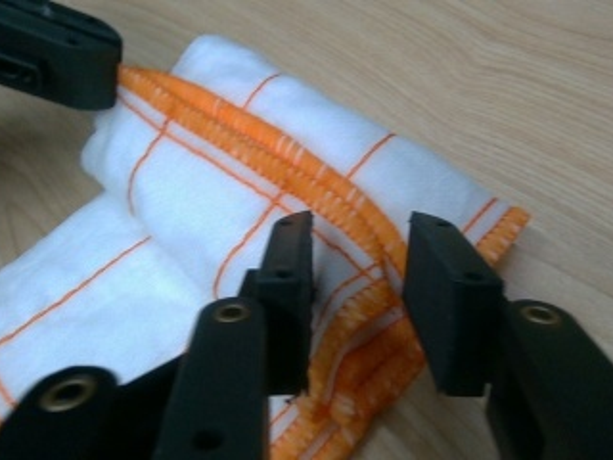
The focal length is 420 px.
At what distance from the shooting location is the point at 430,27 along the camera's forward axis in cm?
18.1

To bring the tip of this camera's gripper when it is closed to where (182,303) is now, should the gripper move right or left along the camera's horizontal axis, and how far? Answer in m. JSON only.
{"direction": "left", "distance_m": 0.050}

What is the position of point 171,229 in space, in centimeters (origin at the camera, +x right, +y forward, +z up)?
(-4.2, 13.3, 0.0)

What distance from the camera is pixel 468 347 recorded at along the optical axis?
0.071 m

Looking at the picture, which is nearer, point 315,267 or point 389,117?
point 315,267

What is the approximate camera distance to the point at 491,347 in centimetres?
7.1

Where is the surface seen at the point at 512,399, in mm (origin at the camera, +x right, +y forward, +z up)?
(33, 65, -27)

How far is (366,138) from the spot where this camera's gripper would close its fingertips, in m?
0.037

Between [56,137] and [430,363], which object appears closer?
[430,363]

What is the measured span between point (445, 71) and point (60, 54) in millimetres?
137

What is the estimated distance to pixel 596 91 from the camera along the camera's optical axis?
14.5cm

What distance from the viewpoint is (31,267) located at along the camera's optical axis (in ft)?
0.483

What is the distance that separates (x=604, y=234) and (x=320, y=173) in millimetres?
88

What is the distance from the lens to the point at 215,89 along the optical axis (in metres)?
0.144

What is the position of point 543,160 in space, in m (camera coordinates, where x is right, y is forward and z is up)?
(0.080, 0.137, 0.024)

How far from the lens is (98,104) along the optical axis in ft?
0.467

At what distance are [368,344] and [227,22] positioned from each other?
0.626 ft

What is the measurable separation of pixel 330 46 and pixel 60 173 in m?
0.137

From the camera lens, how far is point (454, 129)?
0.152 meters

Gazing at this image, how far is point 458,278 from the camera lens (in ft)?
0.228

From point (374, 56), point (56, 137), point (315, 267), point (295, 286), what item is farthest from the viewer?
point (56, 137)

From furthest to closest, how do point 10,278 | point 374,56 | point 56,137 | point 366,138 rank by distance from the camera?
point 56,137 > point 374,56 > point 10,278 > point 366,138

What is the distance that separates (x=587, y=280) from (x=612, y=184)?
35 millimetres

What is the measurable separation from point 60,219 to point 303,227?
13.6 centimetres

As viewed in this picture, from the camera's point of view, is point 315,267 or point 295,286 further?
point 315,267

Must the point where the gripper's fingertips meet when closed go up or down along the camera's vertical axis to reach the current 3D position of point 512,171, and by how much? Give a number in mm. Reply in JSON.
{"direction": "up", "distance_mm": 26}

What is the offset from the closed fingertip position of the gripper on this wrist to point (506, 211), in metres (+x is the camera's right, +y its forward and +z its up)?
(0.045, 0.006, 0.012)
